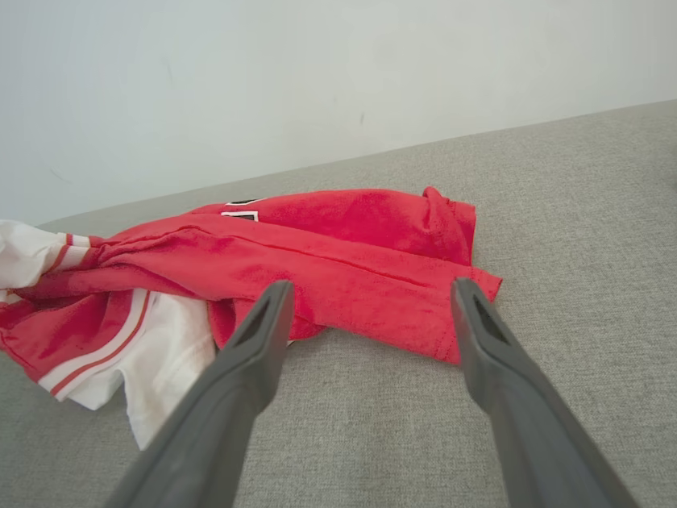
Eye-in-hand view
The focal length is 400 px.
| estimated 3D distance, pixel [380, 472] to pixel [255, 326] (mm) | 109 |
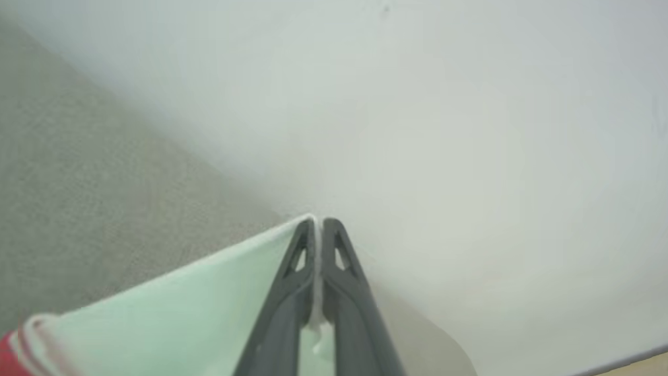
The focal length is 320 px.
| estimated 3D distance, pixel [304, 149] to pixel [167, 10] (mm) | 241 |
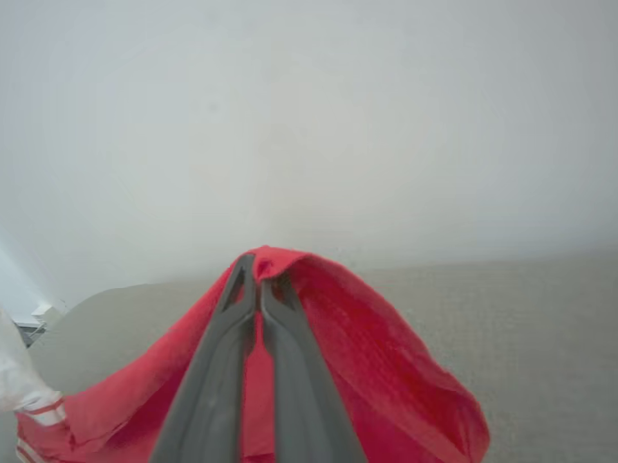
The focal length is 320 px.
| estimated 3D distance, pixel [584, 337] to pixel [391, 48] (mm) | 367 |
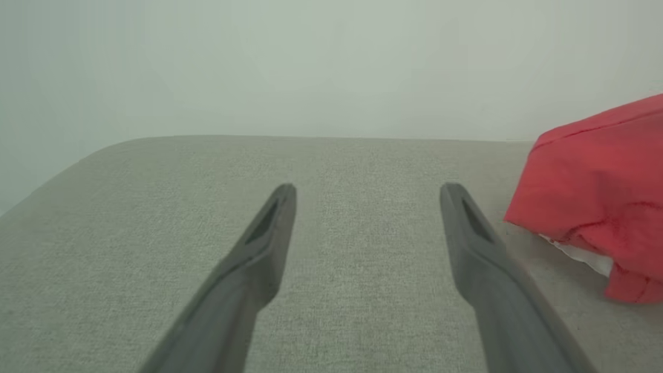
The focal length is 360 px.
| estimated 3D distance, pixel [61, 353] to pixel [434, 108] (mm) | 596 |
